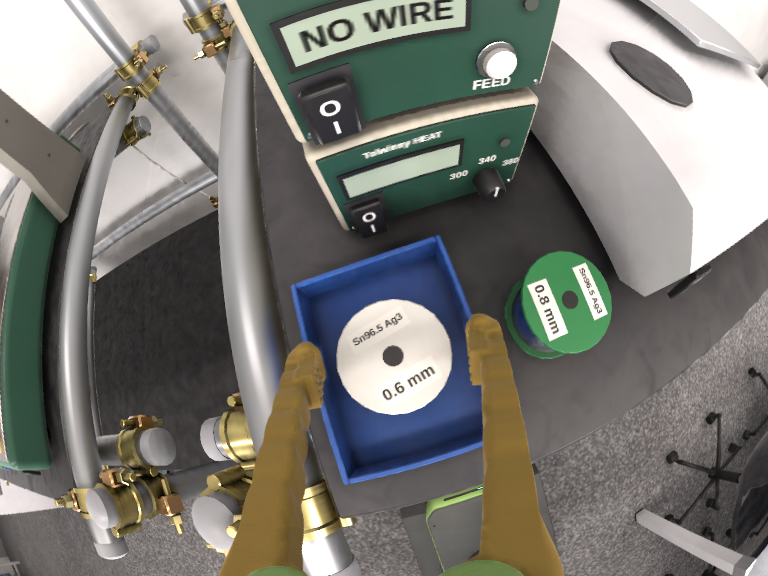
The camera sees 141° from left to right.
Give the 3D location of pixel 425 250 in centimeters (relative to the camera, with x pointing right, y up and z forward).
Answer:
(2.9, 2.7, 21.8)

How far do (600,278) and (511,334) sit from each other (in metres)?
0.075

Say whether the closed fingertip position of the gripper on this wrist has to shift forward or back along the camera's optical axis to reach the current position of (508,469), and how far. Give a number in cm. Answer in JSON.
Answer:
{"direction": "back", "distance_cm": 10.9}

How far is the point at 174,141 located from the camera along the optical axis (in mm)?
821

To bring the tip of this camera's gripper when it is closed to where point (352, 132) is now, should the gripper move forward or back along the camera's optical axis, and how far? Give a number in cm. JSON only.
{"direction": "back", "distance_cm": 2.8}

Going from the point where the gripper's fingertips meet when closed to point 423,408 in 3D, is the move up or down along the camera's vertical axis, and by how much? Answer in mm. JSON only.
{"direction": "down", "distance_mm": 48}

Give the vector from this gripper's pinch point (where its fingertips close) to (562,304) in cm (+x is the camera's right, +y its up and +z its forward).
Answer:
(10.4, 2.4, -0.1)

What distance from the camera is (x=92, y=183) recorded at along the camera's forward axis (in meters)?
0.363

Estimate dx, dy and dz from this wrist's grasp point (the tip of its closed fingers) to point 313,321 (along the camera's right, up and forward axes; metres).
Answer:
(-0.058, 0.010, 0.057)

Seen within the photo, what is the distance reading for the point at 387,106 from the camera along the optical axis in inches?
5.48

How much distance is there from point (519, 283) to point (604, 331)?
75 mm

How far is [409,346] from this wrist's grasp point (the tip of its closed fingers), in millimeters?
9

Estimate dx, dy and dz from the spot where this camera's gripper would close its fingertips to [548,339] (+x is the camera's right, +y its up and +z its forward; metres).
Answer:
(0.091, 0.004, -0.005)

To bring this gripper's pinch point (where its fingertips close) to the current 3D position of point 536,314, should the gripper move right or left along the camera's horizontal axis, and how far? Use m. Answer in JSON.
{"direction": "right", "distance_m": 0.085}

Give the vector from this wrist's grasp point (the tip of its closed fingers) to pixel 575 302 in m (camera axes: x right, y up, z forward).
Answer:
(0.113, 0.025, -0.002)

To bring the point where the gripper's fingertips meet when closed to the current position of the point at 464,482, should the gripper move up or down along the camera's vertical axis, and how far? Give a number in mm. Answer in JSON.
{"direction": "down", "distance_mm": 103}

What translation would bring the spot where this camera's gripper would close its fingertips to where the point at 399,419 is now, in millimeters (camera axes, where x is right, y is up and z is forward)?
(5, -56, 32)

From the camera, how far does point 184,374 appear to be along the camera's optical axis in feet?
2.703

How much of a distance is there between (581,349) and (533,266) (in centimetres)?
6.0

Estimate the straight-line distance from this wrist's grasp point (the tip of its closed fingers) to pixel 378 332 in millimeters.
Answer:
14
